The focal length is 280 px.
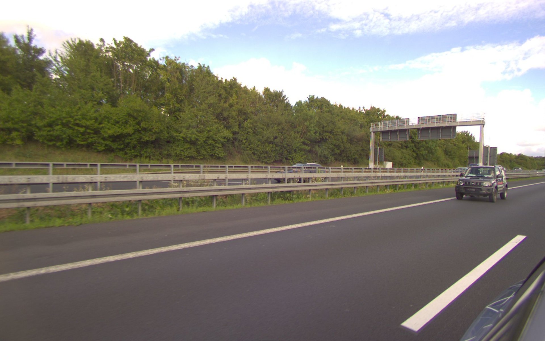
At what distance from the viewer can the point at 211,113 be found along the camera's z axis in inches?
1462

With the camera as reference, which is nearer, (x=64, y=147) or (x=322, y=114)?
(x=64, y=147)

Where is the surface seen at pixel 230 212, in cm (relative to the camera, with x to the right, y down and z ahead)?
(-122, 138, 888)

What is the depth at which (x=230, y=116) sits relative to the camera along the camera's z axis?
3726 cm

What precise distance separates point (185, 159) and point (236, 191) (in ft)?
73.1

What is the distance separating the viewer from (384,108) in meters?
67.2

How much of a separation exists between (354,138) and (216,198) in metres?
45.8

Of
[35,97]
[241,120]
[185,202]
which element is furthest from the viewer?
[241,120]

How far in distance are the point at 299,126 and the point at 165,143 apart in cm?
2021

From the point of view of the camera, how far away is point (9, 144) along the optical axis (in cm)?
2315

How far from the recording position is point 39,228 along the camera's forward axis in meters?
6.39

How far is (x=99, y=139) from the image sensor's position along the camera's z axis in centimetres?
2587

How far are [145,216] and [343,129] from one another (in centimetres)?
4225

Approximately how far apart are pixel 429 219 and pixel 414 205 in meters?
3.42

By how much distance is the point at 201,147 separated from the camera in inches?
1299

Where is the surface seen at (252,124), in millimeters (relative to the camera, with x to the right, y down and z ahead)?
(-2299, -5706, 38915)

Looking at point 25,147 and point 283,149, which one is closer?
point 25,147

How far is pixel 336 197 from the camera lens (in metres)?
13.6

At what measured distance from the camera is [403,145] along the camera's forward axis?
68504 millimetres

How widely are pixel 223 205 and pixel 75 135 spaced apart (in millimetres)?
21119

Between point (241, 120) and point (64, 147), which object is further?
point (241, 120)

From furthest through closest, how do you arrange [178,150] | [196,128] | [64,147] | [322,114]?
[322,114] → [196,128] → [178,150] → [64,147]

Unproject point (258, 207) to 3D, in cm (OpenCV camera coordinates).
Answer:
(-37, 139, 1006)
